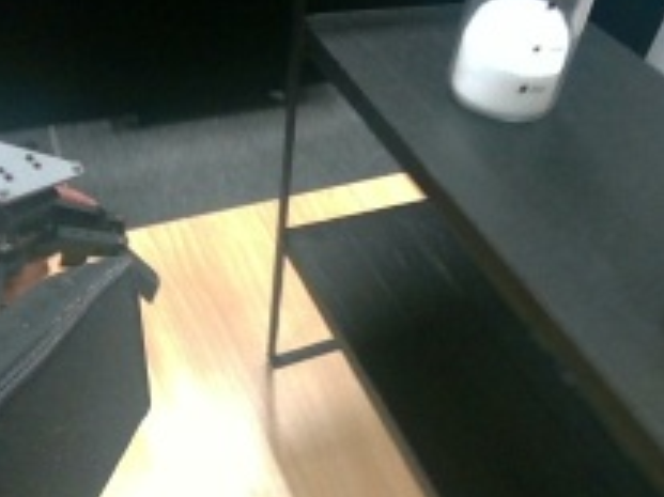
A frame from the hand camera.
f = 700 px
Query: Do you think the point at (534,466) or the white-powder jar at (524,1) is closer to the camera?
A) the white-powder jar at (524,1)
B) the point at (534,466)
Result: A)
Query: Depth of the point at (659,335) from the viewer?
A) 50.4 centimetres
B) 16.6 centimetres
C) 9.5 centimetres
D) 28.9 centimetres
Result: D)
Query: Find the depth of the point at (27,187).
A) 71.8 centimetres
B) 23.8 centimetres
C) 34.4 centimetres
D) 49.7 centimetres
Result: D)
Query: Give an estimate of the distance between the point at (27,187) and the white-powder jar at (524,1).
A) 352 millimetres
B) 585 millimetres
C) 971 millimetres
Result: A)
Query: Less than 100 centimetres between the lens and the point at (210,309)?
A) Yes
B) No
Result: A)
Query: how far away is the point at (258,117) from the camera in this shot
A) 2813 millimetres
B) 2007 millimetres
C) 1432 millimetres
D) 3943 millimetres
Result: B)
